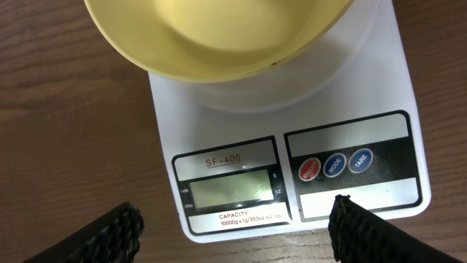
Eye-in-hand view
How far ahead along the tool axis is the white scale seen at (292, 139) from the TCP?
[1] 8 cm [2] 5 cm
2
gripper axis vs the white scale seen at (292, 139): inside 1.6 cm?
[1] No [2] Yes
1
